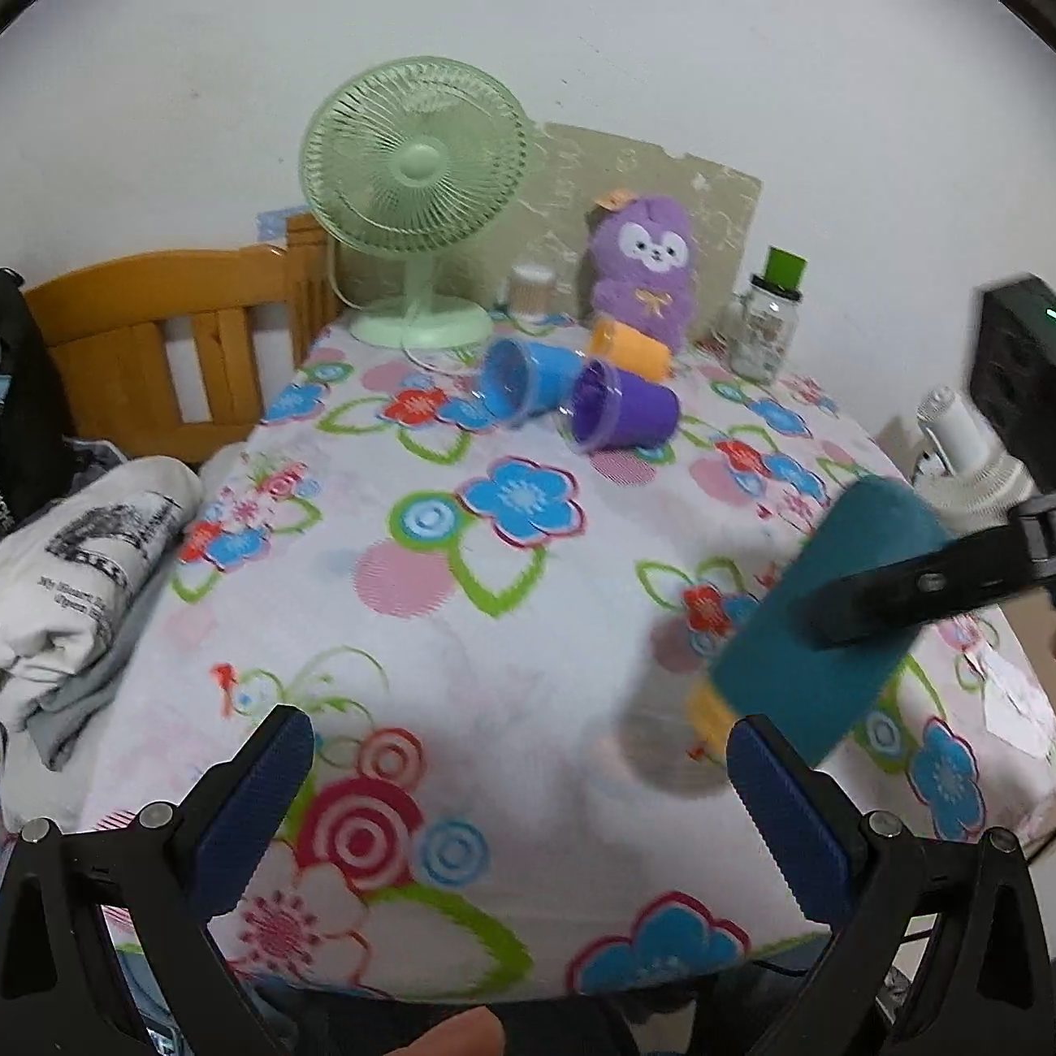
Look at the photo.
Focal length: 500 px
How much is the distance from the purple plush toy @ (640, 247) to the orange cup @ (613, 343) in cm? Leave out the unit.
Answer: 20.1
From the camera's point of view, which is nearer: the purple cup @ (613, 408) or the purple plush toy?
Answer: purple cup
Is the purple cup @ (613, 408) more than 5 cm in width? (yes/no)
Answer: yes
